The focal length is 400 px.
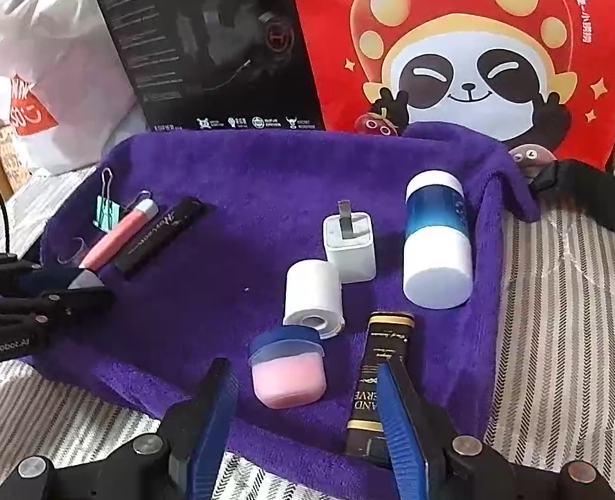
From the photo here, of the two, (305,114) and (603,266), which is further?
(305,114)

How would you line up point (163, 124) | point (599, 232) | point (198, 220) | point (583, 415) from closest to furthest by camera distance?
point (583, 415)
point (599, 232)
point (198, 220)
point (163, 124)

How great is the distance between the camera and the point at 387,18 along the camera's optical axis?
22.0 centimetres

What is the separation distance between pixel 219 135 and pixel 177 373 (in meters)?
0.20

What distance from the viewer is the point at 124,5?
0.948 feet

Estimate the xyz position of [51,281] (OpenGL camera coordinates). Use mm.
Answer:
(-177, -20, -232)

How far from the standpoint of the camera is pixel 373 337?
0.607 feet

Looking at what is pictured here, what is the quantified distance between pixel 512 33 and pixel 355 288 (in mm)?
184

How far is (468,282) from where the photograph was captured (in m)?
0.18

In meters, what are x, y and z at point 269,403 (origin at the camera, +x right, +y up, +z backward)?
(-0.018, -0.071, -0.173)

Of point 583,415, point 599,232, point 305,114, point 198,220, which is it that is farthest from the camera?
point 305,114

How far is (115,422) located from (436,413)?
0.18 m

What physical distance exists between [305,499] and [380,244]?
0.15 metres

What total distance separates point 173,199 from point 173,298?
107 millimetres

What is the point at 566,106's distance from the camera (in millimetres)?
207

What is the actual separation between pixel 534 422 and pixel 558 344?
0.151ft

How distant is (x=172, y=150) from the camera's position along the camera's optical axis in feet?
1.08

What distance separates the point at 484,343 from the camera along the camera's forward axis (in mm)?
149

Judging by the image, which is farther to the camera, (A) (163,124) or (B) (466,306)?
(A) (163,124)

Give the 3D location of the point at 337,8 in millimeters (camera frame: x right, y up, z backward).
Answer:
(20, 162, -229)

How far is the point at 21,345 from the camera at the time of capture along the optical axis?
161 mm

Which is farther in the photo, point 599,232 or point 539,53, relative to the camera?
point 599,232

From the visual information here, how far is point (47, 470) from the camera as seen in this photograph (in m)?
0.06
